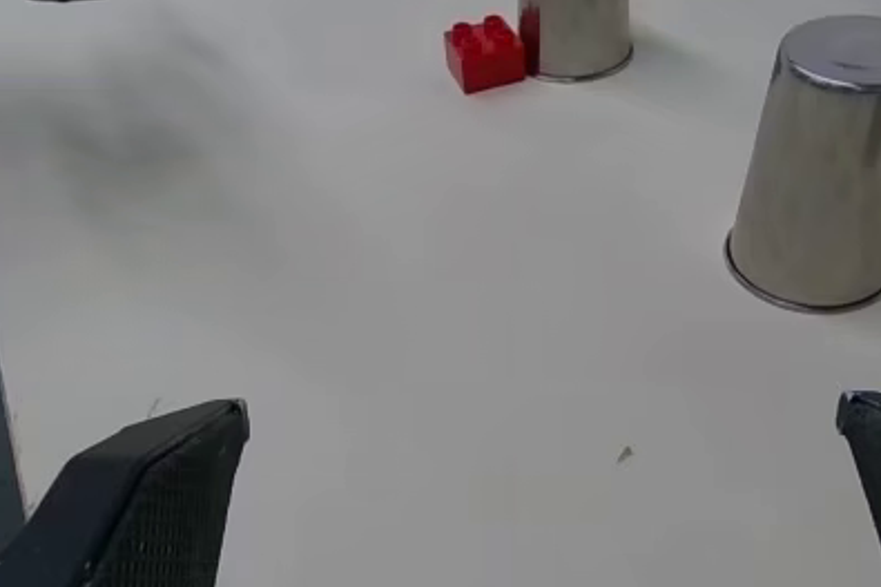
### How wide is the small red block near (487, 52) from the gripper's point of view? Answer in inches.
Around 1.4 in, I'd say.

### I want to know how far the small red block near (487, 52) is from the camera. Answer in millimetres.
It's roughly 419 mm from the lens.

